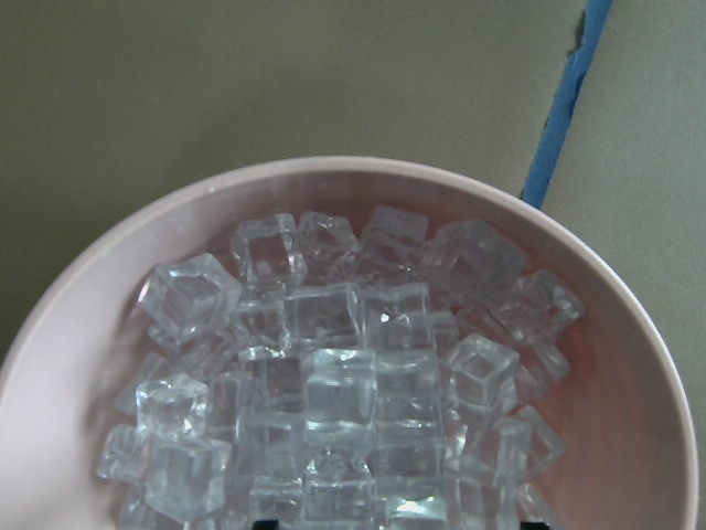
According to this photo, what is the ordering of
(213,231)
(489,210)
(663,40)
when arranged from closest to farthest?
1. (489,210)
2. (213,231)
3. (663,40)

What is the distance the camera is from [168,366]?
0.184 metres

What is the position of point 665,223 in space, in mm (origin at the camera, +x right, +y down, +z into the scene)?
(141, -18, 230)

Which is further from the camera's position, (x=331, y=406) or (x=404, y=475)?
(x=404, y=475)

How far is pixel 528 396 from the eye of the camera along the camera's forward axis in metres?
0.185

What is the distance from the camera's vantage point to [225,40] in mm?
216

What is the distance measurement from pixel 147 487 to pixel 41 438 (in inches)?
1.61

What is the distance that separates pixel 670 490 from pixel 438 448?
0.229ft

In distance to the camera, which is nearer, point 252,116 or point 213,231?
point 213,231

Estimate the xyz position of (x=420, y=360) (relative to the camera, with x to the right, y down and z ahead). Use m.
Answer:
(0.023, 0.033, 0.174)

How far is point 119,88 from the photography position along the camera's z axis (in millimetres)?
219

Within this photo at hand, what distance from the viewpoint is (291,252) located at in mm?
179

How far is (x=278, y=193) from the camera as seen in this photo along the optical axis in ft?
0.498

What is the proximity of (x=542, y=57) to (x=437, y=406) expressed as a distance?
15.3 centimetres

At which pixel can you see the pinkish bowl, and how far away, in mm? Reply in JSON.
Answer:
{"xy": [66, 366], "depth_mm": 158}

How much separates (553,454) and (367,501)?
7.3 cm

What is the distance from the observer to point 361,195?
16.5 cm

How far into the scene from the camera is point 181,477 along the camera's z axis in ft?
0.574
